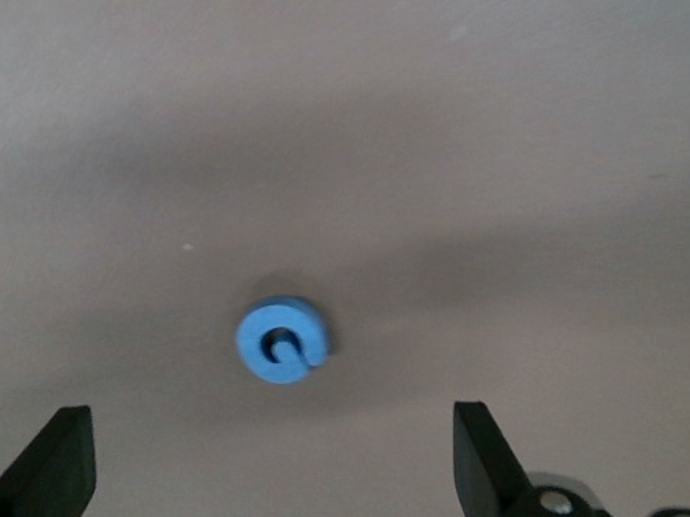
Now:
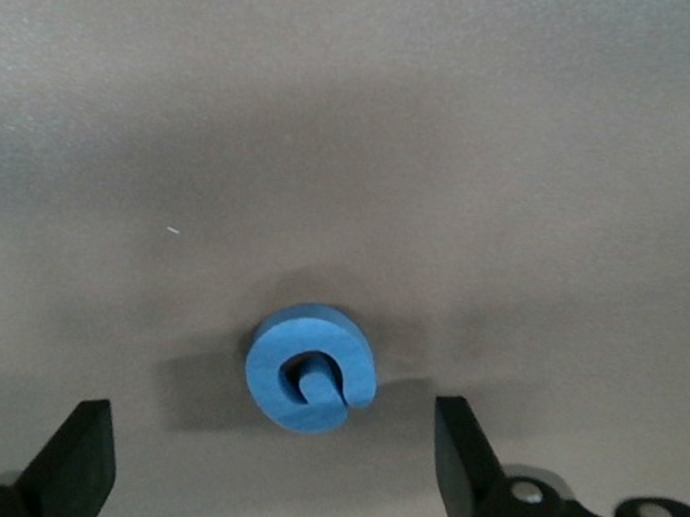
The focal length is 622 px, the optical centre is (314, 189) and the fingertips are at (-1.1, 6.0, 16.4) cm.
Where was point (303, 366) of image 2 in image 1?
[275, 337]
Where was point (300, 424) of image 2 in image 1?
[274, 375]
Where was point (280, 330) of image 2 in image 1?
[259, 313]
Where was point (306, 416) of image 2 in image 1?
[279, 371]
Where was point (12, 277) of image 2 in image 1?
[78, 278]
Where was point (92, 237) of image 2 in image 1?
[132, 246]
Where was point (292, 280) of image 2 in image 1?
[279, 271]
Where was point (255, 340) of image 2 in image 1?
[242, 319]
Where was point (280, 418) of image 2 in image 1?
[262, 373]
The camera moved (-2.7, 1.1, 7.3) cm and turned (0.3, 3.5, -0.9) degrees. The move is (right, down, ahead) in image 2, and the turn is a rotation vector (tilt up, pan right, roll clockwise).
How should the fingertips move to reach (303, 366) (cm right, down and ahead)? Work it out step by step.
Match in image 1: (275, 337)
Lens distortion: small
With the camera's turn undone = (275, 337) rotated by (-0.3, -3.5, 0.9) degrees = (234, 340)
Parallax in x = 234 − 303 = -69 px
Pixels from centre = 234 − 314 = -80 px
Depth = (focal length × move right − pixels from centre × move ahead) ÷ parallax = (622 × (-2.7) − (-80) × 7.3) ÷ (-69) = (-1679.4 − (-584)) ÷ (-69) = -1095.4 ÷ (-69) = 15.9 cm
Right of the camera = (x − centre x) × depth ÷ focal length = (303 − 314) × 15.9 ÷ 622 = -0.3 cm
Down from the camera = (y − centre y) × depth ÷ focal length = (366 − 189) × 15.9 ÷ 622 = 4.5 cm
Offset = (right, down, depth) − fingertips = (-0.3, 4.5, 15.9) − (-1.1, 6.0, 16.4) = (0.8, -1.5, -0.5) cm
Would the fingertips close on that exact spot? maybe
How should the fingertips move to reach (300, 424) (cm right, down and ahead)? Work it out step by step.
Match in image 1: (274, 375)
Lens distortion: small
With the camera's turn undone = (274, 375) rotated by (-0.3, -3.5, 0.9) degrees = (233, 379)
Parallax in x = 233 − 300 = -67 px
Pixels from centre = 233 − 314 = -81 px
Depth = (focal length × move right − pixels from centre × move ahead) ÷ parallax = (622 × (-2.7) − (-81) × 7.3) ÷ (-67) = (-1679.4 − (-591.3)) ÷ (-67) = -1088.1 ÷ (-67) = 16.2 cm
Right of the camera = (x − centre x) × depth ÷ focal length = (300 − 314) × 16.2 ÷ 622 = -0.4 cm
Down from the camera = (y − centre y) × depth ÷ focal length = (424 − 189) × 16.2 ÷ 622 = 6.1 cm
Offset = (right, down, depth) − fingertips = (-0.4, 6.1, 16.2) − (-1.1, 6.0, 16.4) = (0.7, 0.1, -0.2) cm
Would the fingertips close on that exact spot? yes
